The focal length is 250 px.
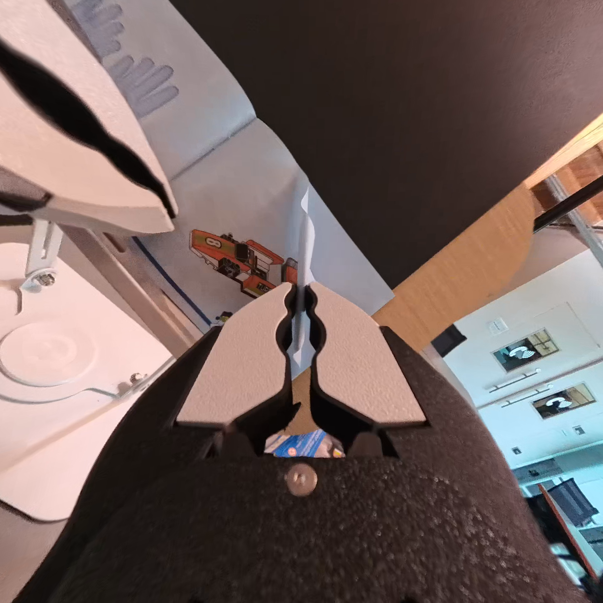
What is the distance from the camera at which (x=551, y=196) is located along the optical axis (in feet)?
12.985

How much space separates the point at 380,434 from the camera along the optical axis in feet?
0.203

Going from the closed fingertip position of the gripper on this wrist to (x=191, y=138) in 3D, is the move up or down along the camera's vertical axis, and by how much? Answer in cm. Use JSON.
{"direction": "up", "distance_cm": 8.1}

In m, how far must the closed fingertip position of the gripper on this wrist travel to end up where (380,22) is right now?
0.163

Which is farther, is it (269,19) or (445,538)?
(269,19)

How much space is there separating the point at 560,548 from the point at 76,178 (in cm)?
403.0

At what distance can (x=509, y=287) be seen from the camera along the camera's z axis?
3.845 meters

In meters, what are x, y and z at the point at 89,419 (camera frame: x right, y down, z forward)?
(-0.184, 0.103, 0.220)

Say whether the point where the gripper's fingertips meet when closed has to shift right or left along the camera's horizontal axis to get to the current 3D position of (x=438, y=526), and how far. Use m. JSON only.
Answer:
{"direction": "right", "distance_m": 0.023}

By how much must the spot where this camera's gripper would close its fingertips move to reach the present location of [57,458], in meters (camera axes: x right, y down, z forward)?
(-0.187, 0.128, 0.049)

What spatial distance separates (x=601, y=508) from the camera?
3970 mm

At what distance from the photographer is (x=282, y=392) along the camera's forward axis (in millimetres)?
71

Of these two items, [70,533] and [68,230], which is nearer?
[70,533]

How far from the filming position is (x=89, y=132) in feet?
0.300

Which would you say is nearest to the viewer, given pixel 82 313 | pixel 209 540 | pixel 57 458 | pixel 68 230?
pixel 209 540

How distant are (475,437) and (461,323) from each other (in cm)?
484.7

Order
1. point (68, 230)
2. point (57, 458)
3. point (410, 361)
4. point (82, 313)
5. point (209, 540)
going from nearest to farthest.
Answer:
point (209, 540) < point (410, 361) < point (68, 230) < point (57, 458) < point (82, 313)

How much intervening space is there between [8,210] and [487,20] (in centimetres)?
27.1

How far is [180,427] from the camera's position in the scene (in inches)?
2.46

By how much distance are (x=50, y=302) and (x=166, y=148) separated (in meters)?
0.221

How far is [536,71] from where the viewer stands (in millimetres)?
160

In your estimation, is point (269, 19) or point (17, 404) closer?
point (269, 19)

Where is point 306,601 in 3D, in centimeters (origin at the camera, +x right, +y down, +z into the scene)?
(0.1, 4.3, 3.7)

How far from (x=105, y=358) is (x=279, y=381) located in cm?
26.5

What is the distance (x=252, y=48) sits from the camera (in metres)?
0.142

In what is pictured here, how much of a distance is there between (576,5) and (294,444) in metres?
0.459

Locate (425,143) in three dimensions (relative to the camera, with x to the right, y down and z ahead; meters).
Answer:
(0.076, -0.097, 0.155)
